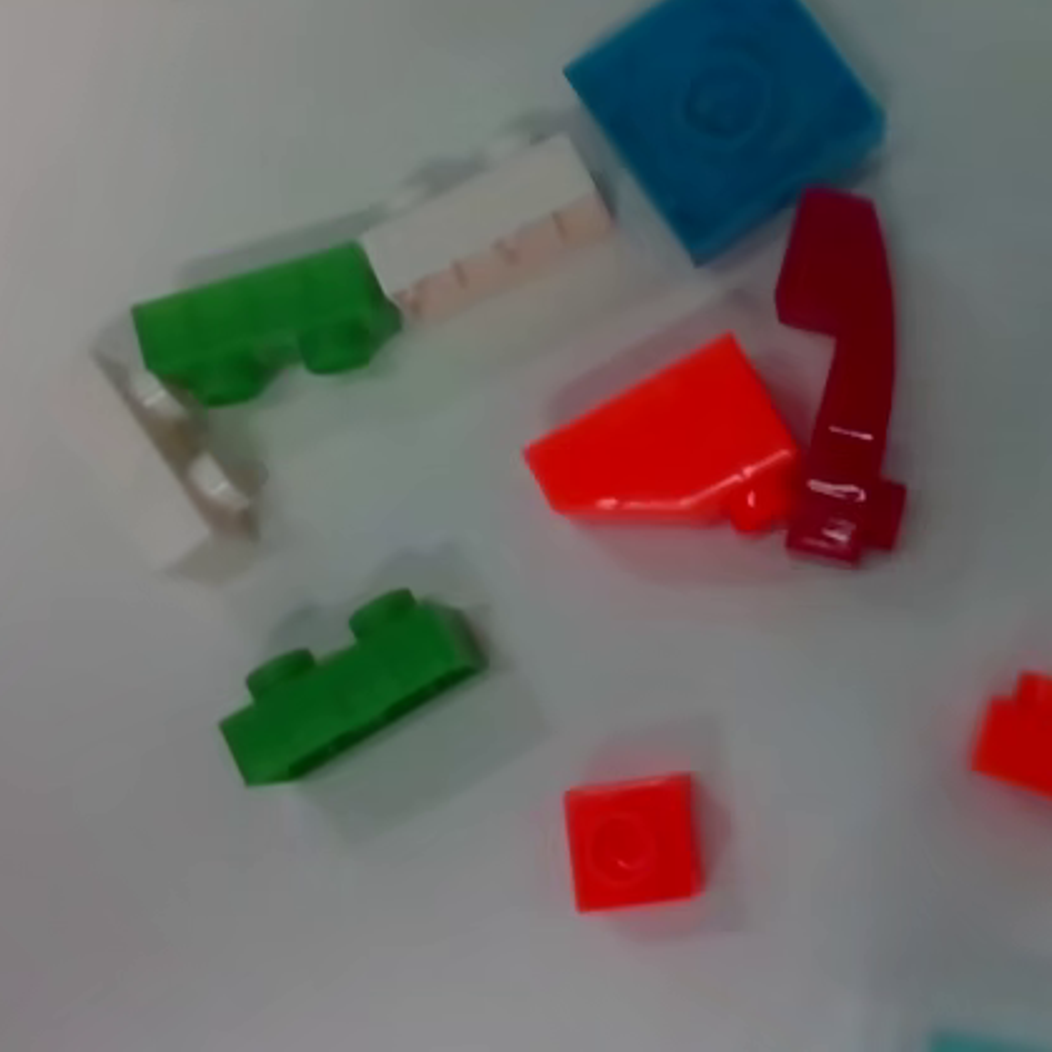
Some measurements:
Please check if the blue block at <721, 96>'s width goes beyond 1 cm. Yes
